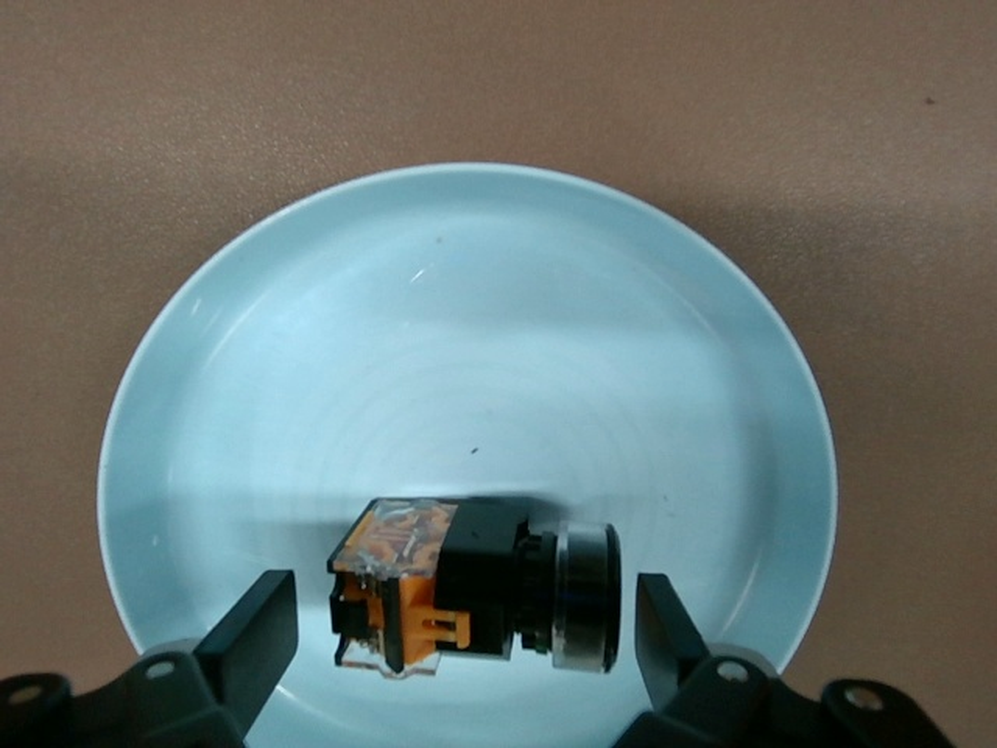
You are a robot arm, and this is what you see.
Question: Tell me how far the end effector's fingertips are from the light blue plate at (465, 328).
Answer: Approx. 7.6 centimeters.

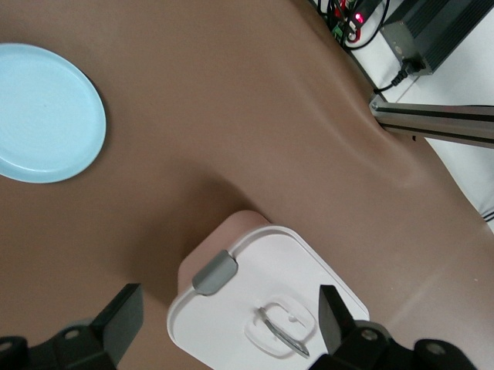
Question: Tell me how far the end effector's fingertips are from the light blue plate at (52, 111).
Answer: Approx. 41.4 centimeters.

